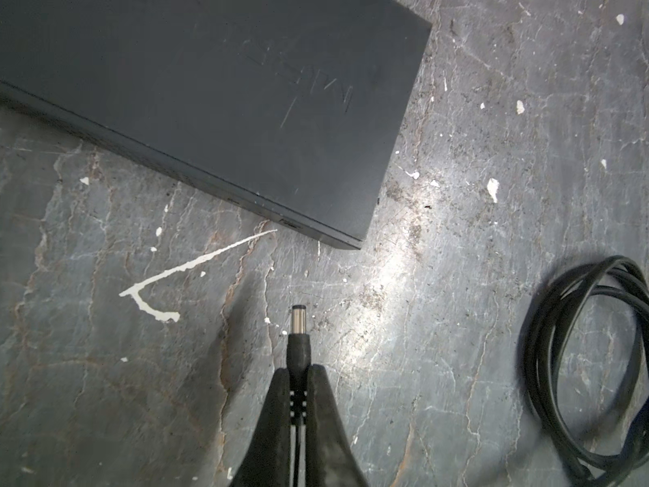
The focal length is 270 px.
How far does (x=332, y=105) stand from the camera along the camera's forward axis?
112 mm

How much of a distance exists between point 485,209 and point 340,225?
0.329ft

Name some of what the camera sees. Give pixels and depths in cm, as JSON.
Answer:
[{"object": "plug", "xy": [297, 337], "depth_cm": 9.5}]

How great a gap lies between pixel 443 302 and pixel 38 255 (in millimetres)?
186

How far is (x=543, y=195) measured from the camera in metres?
0.177

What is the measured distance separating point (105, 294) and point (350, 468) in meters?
0.108

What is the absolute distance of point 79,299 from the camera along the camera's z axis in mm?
102

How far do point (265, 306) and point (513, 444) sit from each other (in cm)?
15.7

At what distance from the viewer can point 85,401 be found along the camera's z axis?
4.07 inches

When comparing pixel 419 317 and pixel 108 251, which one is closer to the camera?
pixel 108 251

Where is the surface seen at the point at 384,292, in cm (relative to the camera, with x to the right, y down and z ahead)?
(3.0, 2.3, 14.4)

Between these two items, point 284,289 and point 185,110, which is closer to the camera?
point 185,110

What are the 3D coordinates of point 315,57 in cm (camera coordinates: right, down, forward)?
(-0.4, -7.2, 11.0)

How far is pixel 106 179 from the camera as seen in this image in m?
0.105

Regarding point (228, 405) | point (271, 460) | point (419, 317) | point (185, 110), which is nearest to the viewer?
point (271, 460)

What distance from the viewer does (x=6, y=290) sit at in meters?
0.095

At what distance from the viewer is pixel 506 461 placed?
0.165 meters

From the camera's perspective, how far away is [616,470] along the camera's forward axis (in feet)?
0.544
